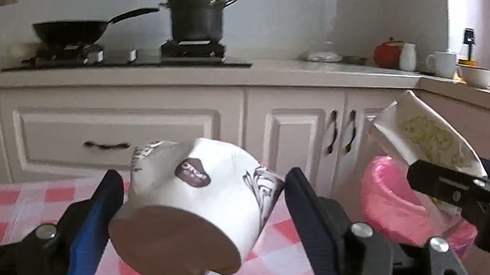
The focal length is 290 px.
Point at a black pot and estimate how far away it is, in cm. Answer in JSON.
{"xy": [196, 14], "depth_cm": 90.6}
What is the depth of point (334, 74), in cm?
70.9
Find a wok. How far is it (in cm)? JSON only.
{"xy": [64, 33], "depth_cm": 88.2}
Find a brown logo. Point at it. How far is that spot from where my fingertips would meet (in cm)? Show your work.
Where the fingertips would meet: pixel (203, 176), depth ≈ 13.1 cm
Brown logo: pixel (191, 172), depth ≈ 8.8 cm
Ahead = object depth - fingertip depth = 8.8 - 13.1 = -4.3 cm
Right of the fingertips ≈ -0.4 cm
Down from the fingertips ≈ -1.3 cm
Total distance = sqrt(ahead^2 + right^2 + down^2) = sqrt((-4.3)^2 + (-0.4)^2 + (-1.3)^2) = 4.5 cm
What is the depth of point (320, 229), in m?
0.08
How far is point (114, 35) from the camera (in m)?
1.23
